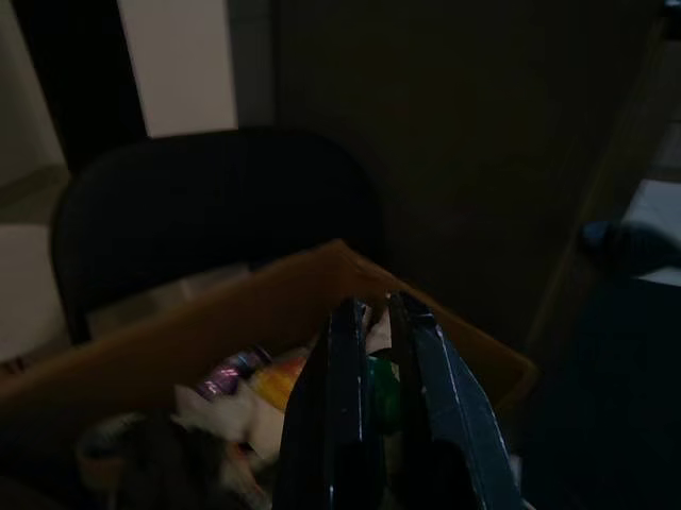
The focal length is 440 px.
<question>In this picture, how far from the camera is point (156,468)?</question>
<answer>322 millimeters or so.</answer>
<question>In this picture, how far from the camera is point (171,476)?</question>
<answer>319 millimeters or so.</answer>
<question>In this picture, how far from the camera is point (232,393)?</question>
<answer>462 millimeters or so.</answer>
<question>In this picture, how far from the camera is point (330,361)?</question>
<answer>79 millimeters or so.</answer>
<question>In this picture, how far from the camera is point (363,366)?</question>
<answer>78 millimeters or so.</answer>
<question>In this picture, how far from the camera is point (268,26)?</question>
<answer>604 millimeters or so.</answer>
